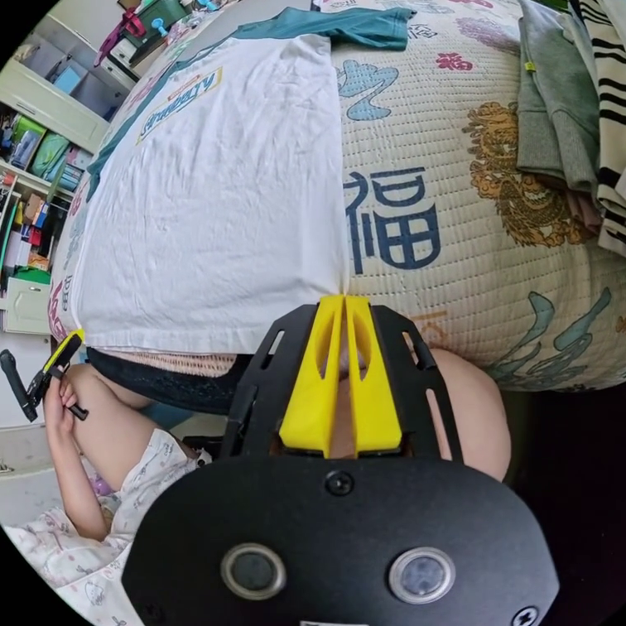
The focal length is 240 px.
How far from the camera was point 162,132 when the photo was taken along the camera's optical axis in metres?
0.425

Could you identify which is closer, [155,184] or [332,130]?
[332,130]

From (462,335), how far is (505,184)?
0.666 feet

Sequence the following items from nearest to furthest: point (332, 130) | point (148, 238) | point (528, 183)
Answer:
point (528, 183)
point (332, 130)
point (148, 238)

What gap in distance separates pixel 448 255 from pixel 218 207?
325 millimetres

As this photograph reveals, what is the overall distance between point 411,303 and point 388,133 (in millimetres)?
236

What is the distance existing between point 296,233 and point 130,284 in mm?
366

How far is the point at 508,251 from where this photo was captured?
20.7 cm

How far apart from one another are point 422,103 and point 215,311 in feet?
1.416

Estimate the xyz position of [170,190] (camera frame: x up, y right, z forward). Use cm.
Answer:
(22.8, -27.6, 37.0)

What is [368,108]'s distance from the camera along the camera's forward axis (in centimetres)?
26.8

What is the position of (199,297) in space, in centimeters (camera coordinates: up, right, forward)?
(2.1, -16.4, 32.2)

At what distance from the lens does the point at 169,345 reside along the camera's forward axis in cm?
34.0

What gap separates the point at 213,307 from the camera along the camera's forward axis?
31.4 cm

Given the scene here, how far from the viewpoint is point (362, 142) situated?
10.53 inches

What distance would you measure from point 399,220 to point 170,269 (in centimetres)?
35.3

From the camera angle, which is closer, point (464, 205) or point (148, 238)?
point (464, 205)

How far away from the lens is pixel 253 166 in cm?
30.9

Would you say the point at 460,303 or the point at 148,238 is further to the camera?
the point at 148,238

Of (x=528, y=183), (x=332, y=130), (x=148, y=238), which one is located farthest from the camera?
(x=148, y=238)

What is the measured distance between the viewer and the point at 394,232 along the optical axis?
251 millimetres

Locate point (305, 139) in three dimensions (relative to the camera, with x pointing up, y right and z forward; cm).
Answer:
(25.0, -1.6, 28.8)

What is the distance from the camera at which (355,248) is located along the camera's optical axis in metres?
0.266
